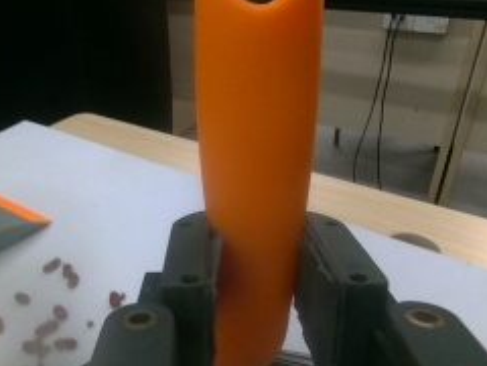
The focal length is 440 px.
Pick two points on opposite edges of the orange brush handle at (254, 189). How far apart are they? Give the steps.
Actual size ≈ 2.1 cm
Edge pixels: (203, 189), (307, 189)
Size in the image = 307 − 203 = 104 px
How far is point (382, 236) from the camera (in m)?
0.38
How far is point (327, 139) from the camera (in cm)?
198.5
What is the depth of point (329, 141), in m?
1.97
